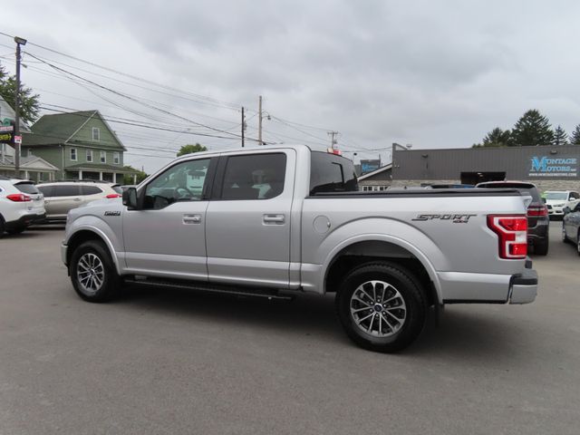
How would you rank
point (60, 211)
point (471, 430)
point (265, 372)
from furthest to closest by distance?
point (60, 211)
point (265, 372)
point (471, 430)

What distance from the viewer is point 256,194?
4602mm

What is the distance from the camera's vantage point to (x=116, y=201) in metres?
5.63

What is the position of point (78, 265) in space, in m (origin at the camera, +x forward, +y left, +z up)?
(5.76, 2.86, -0.65)

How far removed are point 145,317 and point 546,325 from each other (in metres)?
4.64

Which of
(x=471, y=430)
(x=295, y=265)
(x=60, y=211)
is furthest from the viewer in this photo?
(x=60, y=211)

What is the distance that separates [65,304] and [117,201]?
151 centimetres

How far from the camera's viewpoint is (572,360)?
3873 millimetres

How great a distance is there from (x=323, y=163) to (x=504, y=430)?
3.09 meters

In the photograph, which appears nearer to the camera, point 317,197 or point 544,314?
point 317,197

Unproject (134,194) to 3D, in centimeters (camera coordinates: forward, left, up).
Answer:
(516, 188, 28)

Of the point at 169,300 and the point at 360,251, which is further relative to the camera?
the point at 169,300

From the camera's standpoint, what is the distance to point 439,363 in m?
3.78

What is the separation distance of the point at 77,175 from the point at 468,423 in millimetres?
44339

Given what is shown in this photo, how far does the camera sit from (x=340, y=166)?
530 cm

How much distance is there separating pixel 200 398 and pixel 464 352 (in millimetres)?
2499

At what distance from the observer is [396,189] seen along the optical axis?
14.3 feet

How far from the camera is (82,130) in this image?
40.8 meters

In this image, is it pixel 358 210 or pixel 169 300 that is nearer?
pixel 358 210

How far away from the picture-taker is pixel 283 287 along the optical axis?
172 inches

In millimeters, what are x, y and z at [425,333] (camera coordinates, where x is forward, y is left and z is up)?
(4578, -1453, -1239)

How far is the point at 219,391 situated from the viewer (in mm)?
3227

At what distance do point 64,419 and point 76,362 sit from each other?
0.95 meters
